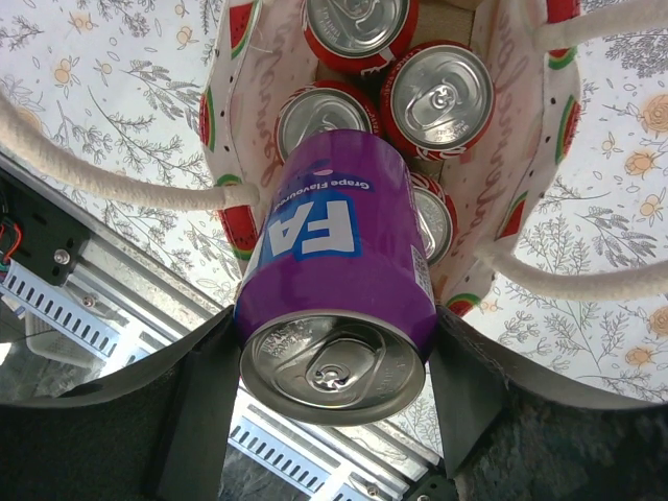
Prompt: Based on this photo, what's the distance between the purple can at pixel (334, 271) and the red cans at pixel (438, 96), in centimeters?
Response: ~15.1 cm.

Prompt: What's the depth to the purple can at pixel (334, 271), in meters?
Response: ~0.109 m.

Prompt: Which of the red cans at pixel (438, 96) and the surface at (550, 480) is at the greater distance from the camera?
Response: The red cans at pixel (438, 96).

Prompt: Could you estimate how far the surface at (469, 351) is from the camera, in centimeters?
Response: ~9.7 cm.

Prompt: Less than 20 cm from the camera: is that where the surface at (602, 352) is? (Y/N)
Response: N.

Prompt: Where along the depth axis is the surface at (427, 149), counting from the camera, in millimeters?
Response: ~227 mm.

